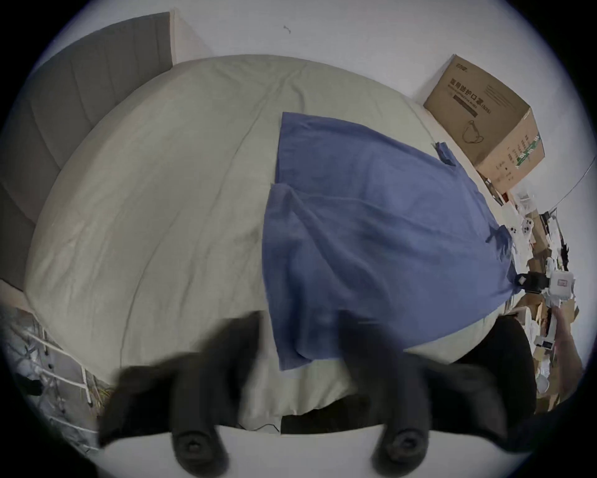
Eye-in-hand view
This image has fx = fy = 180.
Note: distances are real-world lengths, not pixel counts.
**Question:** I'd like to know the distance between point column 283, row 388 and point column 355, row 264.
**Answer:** Around 132 millimetres

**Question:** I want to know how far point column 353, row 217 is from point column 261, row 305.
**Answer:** Around 132 millimetres

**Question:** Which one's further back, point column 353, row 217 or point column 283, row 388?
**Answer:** Point column 353, row 217

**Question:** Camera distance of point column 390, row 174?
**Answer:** Around 243 millimetres

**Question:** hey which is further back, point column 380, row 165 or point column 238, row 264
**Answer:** Point column 380, row 165

